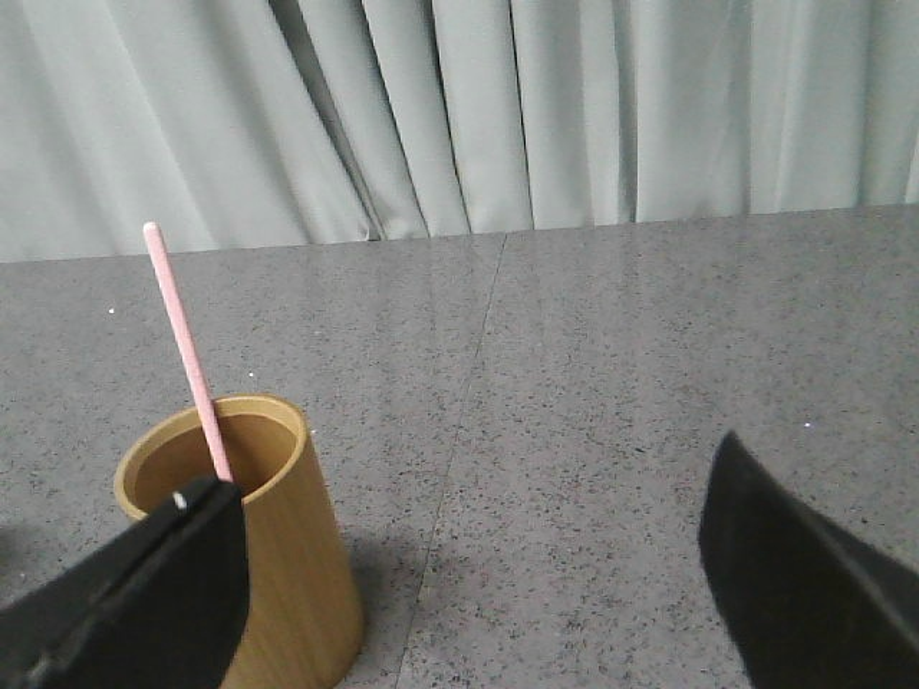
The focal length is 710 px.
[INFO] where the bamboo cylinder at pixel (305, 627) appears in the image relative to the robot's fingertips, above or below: below
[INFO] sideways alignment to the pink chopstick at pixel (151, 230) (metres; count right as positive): -0.121
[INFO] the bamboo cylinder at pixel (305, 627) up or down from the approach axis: down
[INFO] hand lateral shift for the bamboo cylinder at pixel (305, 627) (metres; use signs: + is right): -0.070
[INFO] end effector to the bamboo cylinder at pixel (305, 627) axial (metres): 0.150
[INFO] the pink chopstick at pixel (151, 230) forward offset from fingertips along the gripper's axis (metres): 0.172
